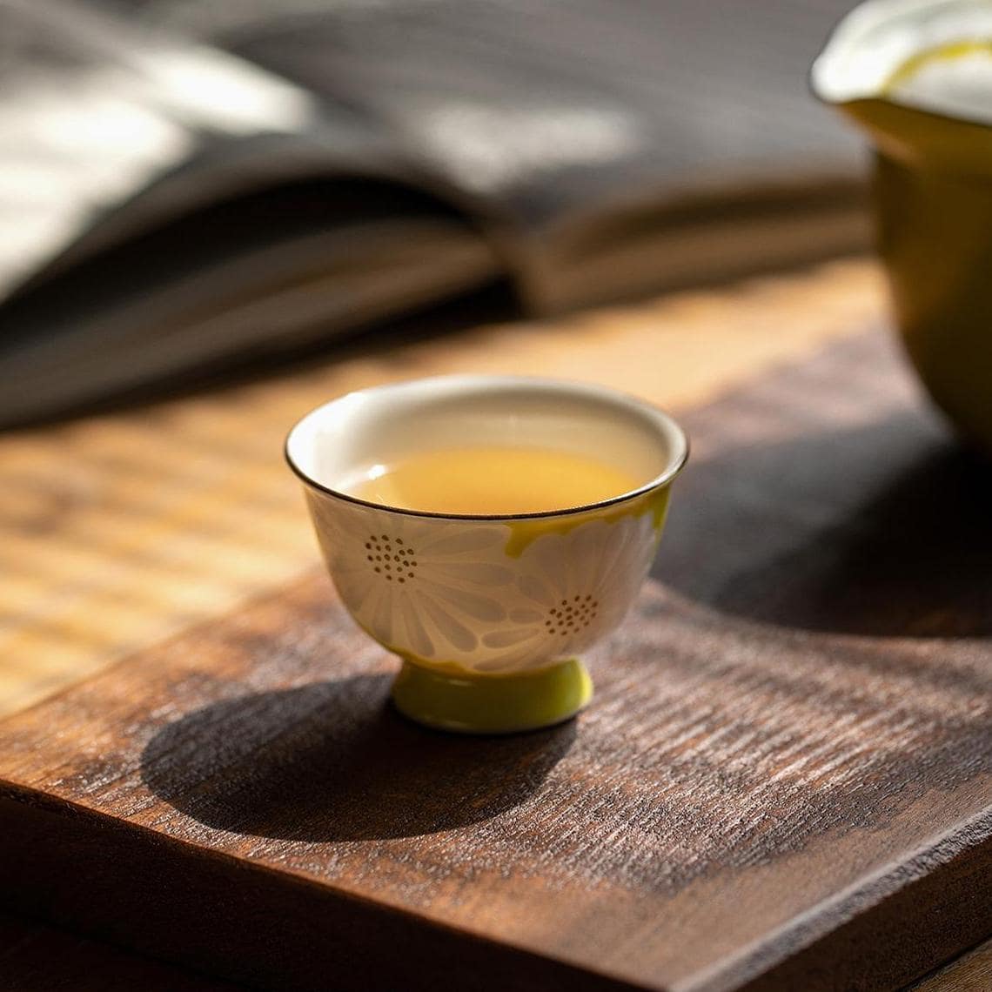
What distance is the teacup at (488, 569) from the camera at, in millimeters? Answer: roughly 376 millimeters
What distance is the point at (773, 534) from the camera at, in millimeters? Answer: roughly 488 millimeters
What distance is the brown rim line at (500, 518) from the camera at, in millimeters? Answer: roughly 370 millimeters
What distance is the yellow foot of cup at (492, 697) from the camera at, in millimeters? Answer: roughly 400 millimeters
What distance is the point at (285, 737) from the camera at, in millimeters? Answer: roughly 401 millimeters
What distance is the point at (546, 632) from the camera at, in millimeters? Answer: roughly 386 millimeters
